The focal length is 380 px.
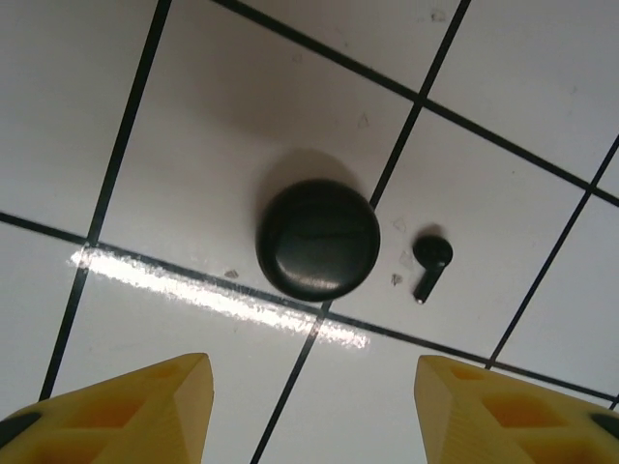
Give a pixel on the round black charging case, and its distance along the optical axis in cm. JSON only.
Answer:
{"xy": [317, 240], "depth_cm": 14.2}

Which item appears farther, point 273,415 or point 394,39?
point 273,415

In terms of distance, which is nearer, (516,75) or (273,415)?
(516,75)

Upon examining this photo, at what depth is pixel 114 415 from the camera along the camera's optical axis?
6.8cm

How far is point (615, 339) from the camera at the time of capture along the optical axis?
0.214 m

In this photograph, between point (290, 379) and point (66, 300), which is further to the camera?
point (290, 379)

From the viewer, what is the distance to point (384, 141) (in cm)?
15.6

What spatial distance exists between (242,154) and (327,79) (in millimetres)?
43

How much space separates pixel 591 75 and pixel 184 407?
0.658 feet

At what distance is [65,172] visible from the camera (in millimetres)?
137

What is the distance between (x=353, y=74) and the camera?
14.6 cm

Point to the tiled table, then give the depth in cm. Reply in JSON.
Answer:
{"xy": [193, 116], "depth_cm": 14.0}

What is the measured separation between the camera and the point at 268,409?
184mm

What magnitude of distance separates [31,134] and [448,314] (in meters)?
0.189

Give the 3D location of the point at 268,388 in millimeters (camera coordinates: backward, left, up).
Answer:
(-180, 19, -73)

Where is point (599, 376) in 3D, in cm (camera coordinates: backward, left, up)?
(-22.0, -17.0, -8.3)

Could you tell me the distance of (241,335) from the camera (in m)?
0.169

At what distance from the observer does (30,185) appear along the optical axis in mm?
136

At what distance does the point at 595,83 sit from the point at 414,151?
0.087 metres
